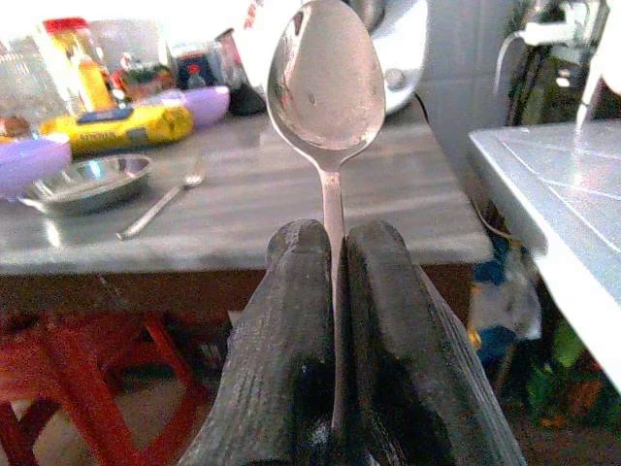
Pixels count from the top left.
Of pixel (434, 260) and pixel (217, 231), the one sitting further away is pixel (217, 231).
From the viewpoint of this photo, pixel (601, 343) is 25 cm away.
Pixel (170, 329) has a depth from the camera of 99 cm.
